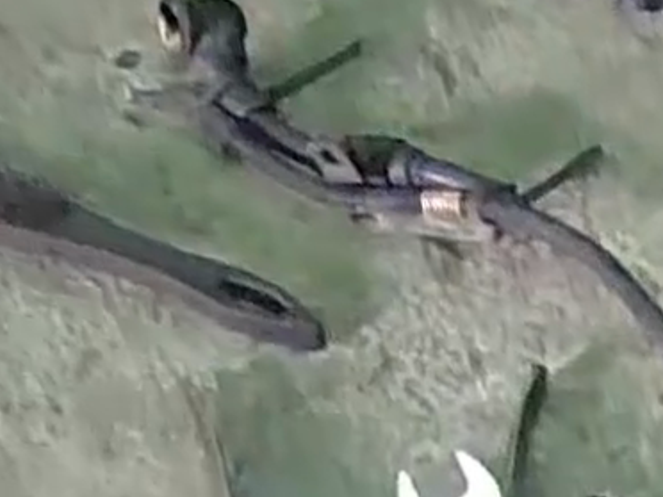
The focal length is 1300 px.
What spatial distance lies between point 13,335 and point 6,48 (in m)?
0.201

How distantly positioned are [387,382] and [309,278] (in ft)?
0.195

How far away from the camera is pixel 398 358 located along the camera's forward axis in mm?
550

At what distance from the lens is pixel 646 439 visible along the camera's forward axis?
20.11 inches

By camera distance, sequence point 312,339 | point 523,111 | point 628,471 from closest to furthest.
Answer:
point 628,471 → point 312,339 → point 523,111

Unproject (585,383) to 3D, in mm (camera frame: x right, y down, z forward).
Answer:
(104, 56, 536)

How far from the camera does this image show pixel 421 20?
0.674 metres

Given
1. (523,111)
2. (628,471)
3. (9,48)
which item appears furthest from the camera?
(9,48)

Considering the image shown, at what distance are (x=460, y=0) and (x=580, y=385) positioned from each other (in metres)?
0.247

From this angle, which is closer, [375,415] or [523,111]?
[375,415]

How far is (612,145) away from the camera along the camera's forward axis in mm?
619

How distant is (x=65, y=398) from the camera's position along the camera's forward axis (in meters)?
0.551

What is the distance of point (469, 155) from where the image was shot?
2.037 ft

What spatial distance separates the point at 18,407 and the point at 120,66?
21.5 cm

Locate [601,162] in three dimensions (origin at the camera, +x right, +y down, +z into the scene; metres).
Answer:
(0.126, -0.040, 0.609)

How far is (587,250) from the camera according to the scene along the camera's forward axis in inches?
21.54

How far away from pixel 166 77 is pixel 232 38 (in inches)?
1.55

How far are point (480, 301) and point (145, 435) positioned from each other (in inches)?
6.11

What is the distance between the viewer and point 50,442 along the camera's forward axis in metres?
0.537

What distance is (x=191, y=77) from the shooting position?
0.653 m

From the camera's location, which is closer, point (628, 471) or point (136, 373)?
point (628, 471)

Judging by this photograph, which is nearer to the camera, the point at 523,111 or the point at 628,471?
the point at 628,471

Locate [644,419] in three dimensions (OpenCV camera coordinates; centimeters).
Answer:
(12.4, 6.8, 51.9)
